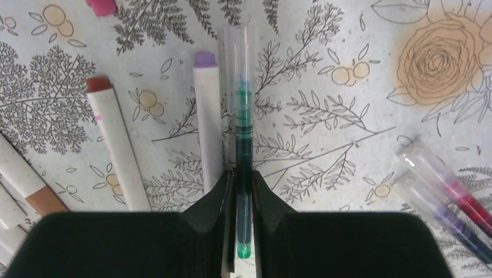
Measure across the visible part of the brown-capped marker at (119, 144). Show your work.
Physical size ≈ 1.2 cm
Opposite edges: (108, 148), (129, 141)
Size in pixels = √((129 − 108)² + (148 − 141)²) = 22 px
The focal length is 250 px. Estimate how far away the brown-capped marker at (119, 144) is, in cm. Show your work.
Distance from the camera = focal length × physical size ÷ size in pixels = 250 × 1.2 ÷ 22 = 13.6 cm
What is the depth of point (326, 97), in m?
0.134
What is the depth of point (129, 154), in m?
0.148
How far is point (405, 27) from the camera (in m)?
0.120
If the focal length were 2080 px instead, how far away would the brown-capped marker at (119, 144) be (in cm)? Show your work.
Distance from the camera = focal length × physical size ÷ size in pixels = 2080 × 1.2 ÷ 22 = 113.5 cm
